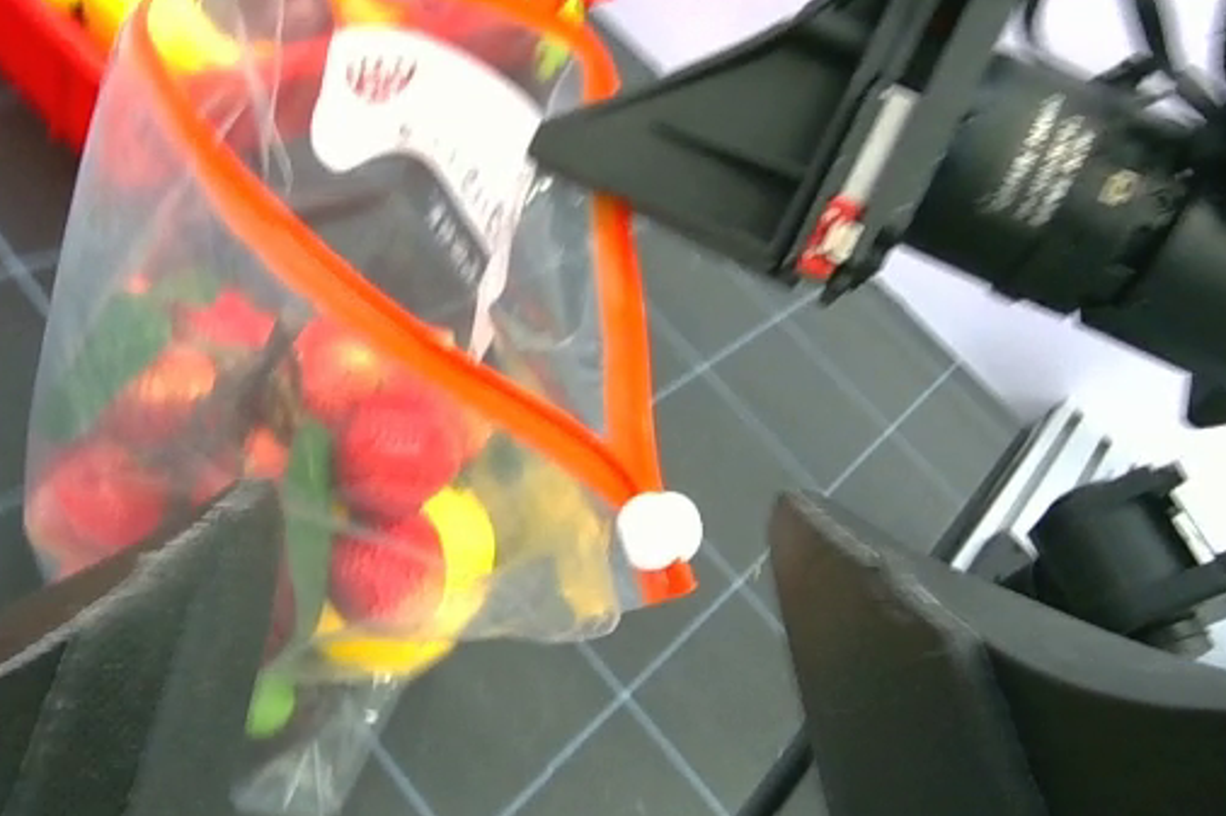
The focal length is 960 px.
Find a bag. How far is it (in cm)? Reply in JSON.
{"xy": [328, 286], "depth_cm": 18.5}
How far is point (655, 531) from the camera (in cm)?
20.1
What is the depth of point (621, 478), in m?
0.208
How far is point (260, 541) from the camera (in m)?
0.132
